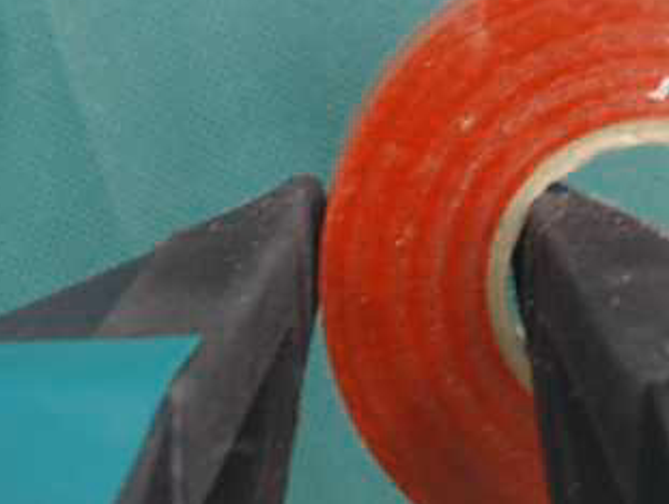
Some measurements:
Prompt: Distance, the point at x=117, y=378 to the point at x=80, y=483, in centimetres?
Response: 1.4 centimetres.

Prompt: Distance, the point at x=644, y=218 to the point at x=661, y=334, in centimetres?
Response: 12.4 centimetres.

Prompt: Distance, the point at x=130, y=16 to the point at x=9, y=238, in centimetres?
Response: 4.0 centimetres.

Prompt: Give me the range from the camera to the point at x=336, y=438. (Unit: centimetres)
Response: 22.3 centimetres.

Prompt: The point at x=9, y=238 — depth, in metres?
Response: 0.224 metres.

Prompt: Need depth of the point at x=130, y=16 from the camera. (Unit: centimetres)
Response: 22.2 centimetres.

